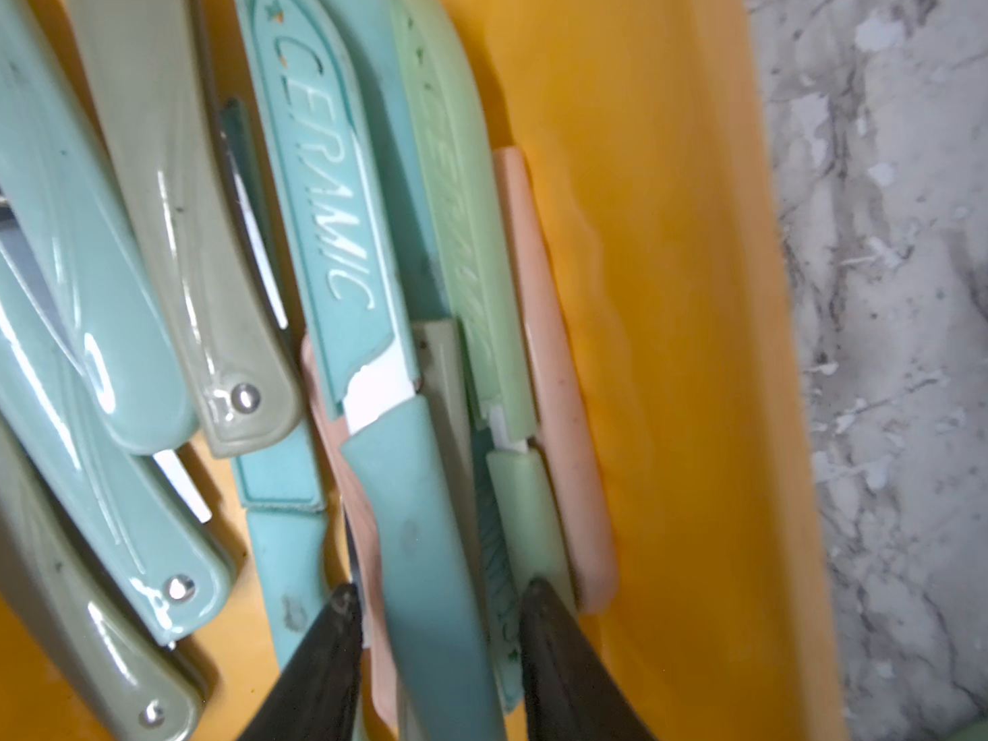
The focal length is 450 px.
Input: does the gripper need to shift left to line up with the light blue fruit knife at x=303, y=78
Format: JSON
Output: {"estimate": true}
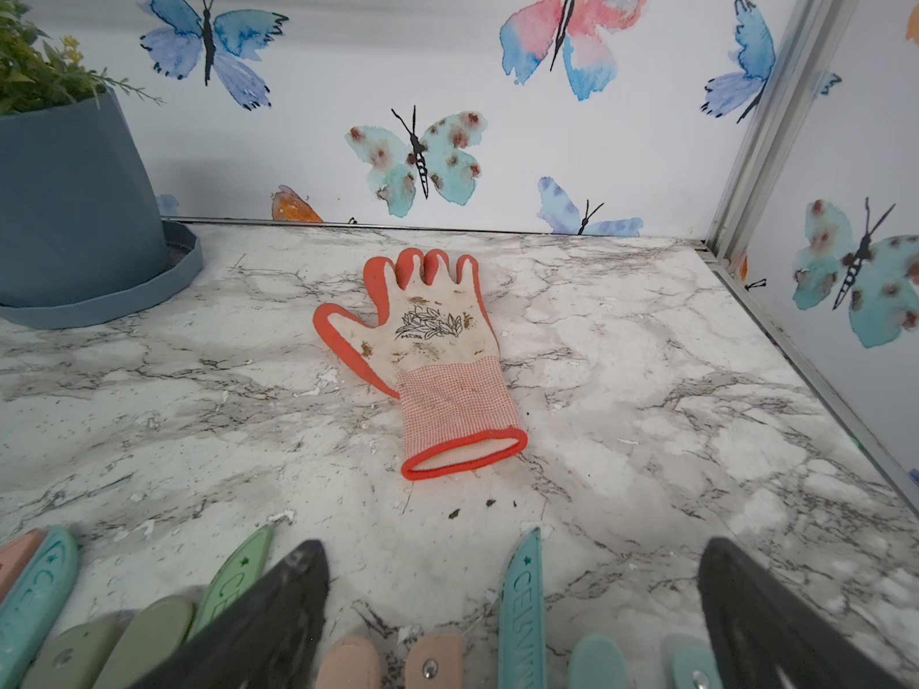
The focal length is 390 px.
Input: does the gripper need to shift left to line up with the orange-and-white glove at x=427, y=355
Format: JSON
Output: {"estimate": true}
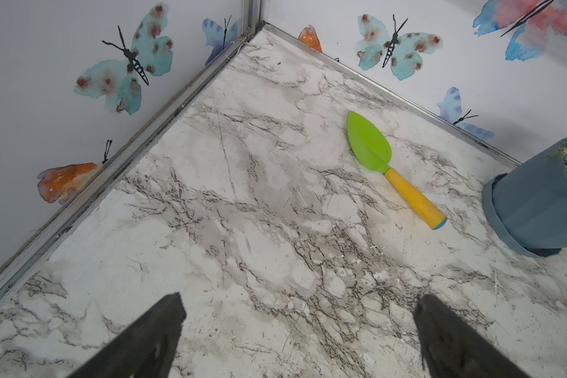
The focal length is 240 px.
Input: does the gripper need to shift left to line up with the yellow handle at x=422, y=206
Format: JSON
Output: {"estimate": false}
